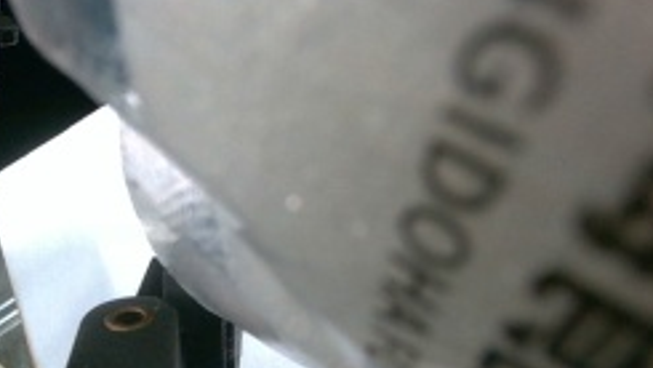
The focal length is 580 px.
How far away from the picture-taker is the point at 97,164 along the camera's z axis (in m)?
0.35

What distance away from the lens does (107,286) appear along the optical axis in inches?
11.17

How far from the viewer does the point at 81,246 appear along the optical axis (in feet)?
1.00

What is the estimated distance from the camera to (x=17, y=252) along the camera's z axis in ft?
1.04

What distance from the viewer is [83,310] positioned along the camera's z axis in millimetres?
277

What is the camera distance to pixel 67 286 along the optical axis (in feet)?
0.95

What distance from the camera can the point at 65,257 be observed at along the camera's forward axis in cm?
30.5

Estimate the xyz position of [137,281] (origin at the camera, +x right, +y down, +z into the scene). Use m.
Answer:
(-0.094, 0.048, 0.280)

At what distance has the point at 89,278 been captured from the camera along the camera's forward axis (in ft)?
0.95

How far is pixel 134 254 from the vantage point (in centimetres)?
29.3
